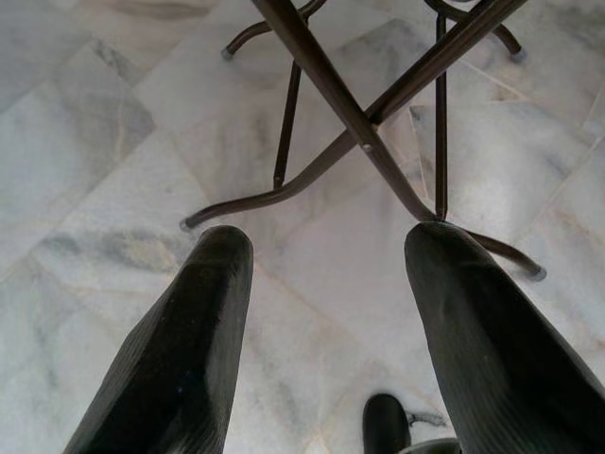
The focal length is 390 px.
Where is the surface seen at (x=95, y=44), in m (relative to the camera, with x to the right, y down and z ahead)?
(-0.485, -0.425, 0.898)

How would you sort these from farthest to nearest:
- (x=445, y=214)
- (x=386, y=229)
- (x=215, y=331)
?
(x=386, y=229), (x=445, y=214), (x=215, y=331)

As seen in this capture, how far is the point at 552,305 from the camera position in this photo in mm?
626

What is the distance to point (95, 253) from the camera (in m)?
0.72

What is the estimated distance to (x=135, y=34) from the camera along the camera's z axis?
89.8cm

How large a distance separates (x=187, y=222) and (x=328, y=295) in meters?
0.28

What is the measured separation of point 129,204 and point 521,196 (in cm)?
74.1

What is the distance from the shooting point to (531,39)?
81.8cm

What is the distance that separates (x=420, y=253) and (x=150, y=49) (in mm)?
965

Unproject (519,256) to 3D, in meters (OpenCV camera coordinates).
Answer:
(0.334, 0.047, 0.584)

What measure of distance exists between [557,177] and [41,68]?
44.33 inches

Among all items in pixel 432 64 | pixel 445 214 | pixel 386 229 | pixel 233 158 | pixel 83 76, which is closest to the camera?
pixel 432 64

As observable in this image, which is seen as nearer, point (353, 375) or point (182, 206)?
point (353, 375)

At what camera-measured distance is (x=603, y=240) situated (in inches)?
25.87

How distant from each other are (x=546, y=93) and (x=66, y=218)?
99.1 centimetres

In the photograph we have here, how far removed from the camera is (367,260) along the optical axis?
67.1cm

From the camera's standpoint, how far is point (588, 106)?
0.75 metres

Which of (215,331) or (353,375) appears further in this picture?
(353,375)

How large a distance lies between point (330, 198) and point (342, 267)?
0.13 metres

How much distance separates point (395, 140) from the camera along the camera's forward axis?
0.75 metres

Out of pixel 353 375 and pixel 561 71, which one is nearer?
pixel 353 375

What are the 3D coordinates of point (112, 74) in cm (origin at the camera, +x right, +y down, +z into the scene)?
(-43.1, -34.4, 86.9)

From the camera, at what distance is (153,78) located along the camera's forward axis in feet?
2.81
